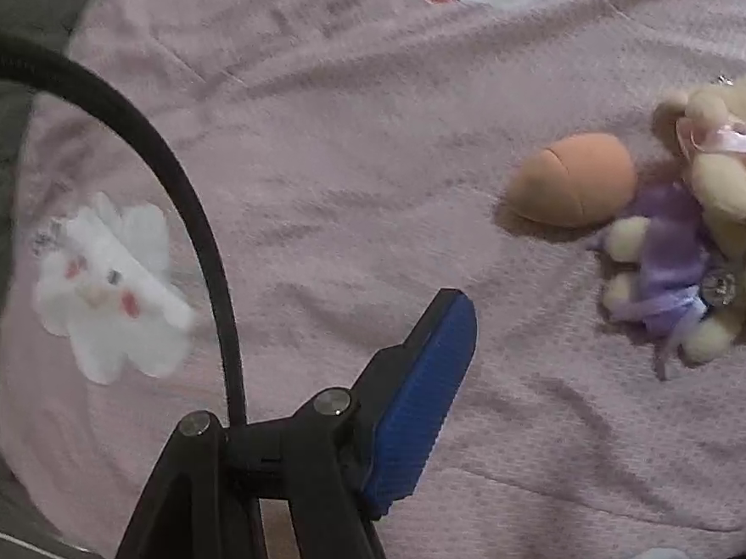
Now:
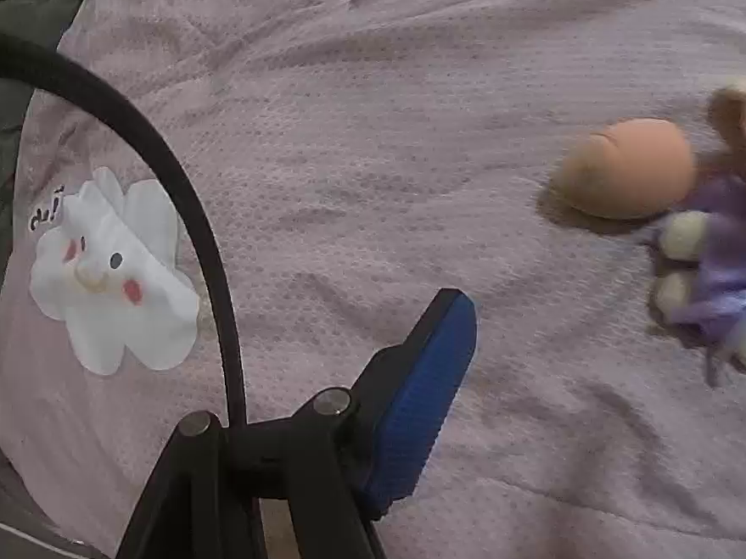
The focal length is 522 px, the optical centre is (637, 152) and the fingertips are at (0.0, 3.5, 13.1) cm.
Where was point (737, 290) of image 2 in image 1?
[677, 289]
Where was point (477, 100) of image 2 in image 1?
[437, 121]
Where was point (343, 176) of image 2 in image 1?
[317, 195]
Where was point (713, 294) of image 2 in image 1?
[655, 293]
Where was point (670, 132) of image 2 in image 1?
[611, 145]
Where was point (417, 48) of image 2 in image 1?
[383, 75]
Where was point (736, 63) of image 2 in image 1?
[681, 76]
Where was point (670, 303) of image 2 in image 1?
[617, 302]
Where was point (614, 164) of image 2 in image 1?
[559, 176]
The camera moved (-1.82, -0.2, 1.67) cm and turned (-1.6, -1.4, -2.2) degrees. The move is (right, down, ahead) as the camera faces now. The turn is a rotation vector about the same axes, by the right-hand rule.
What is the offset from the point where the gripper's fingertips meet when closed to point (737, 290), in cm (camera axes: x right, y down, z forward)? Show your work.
In image 1: (677, 289)
Lens distortion: small
Without the rotation = (677, 289) rotated by (1.6, 1.4, 2.2) degrees = (685, 275)
Parallax in x = 685 - 737 = -52 px
Pixels from centre = 685 - 637 = 48 px
Depth = (focal length · move right - pixels from centre · move ahead) / parallax = (522 · (-1.82) - 48 · 1.67) / (-52) = (-950.04 - 80.16) / (-52) = -1030.2 / (-52) = 19.8 cm
Right of the camera ≈ 3.9 cm
Down from the camera ≈ 5.4 cm
From the fingertips = (right, down, depth) - fingertips = (3.9, 5.4, 19.8) - (0.0, 3.5, 13.1) = (3.9, 1.9, 6.7) cm
If I closed now, would that point be between the fingertips? no
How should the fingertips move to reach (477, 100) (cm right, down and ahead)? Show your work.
In image 1: (437, 121)
Lens distortion: too large to triangulate
Depth by eye ≈ 22.4 cm
Right of the camera ≈ -7.1 cm
Down from the camera ≈ -2.3 cm
From the fingertips = (right, down, depth) - fingertips = (-7.1, -2.3, 22.4) - (0.0, 3.5, 13.1) = (-7.1, -5.8, 9.3) cm
If I closed now, would that point be between the fingertips? no
